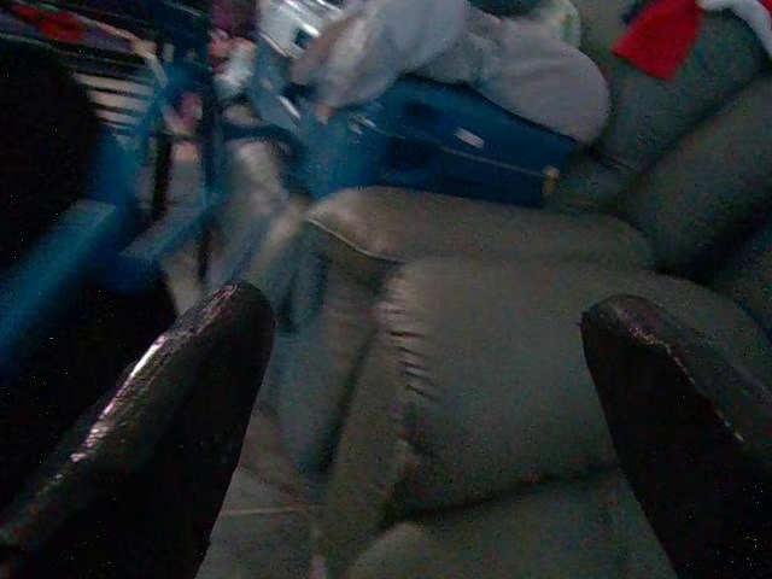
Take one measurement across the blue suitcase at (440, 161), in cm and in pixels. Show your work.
True size: about 63.4 cm
Edges: (251, 89), (543, 201)
Size in the image = sqrt((543 - 251)^2 + (201 - 89)^2) = 313 px
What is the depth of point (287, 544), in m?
0.811
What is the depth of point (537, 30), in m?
0.761
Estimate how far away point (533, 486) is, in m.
0.482
